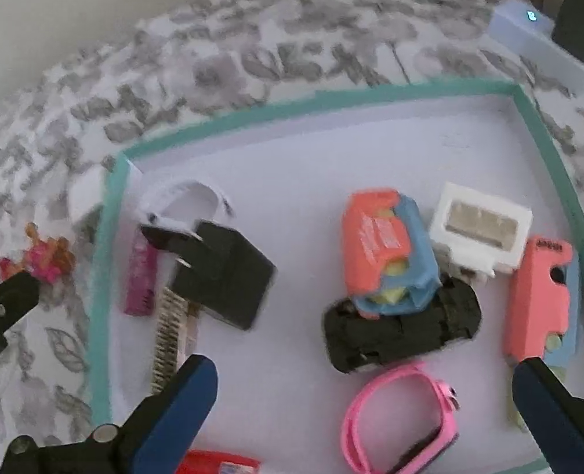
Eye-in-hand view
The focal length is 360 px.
> Estimate the real-world distance between point (167,234) and point (300,35).
About 9.1 inches.
> Estimate the real-world distance between point (345,223) and point (362,440).
About 4.5 inches.
> Estimate the real-world distance between point (216,179) and point (455,462).
About 9.2 inches.
> What's the depth to point (300,35)?
About 12.0 inches.
> Can you tell how far point (345,223) is from the camera?
About 7.2 inches.
> Which is further off, point (455,462) or point (98,222)?
Point (98,222).
